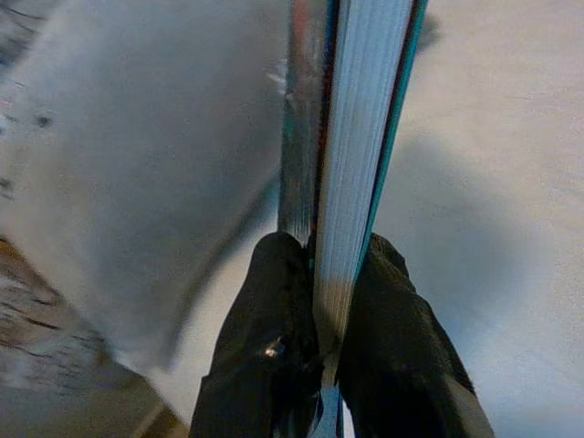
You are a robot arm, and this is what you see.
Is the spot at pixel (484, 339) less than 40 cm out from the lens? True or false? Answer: True.
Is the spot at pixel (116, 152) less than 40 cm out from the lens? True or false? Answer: True.
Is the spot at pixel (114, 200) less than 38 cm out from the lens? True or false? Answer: True.
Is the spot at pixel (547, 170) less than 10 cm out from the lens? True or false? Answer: False.
